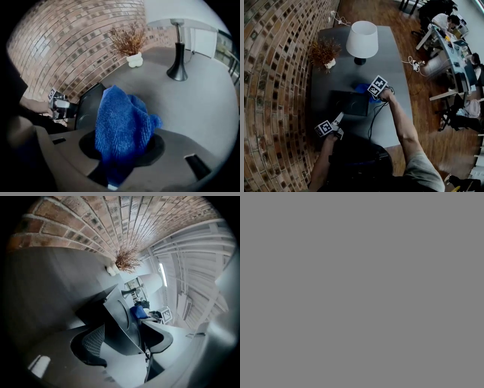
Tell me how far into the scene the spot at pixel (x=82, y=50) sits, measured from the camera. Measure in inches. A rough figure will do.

14 inches

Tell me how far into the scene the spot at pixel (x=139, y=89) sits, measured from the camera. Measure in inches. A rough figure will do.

9 inches

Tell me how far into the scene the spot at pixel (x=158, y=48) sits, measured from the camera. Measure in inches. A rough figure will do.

17 inches

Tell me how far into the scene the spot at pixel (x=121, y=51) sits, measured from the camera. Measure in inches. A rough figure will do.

12 inches

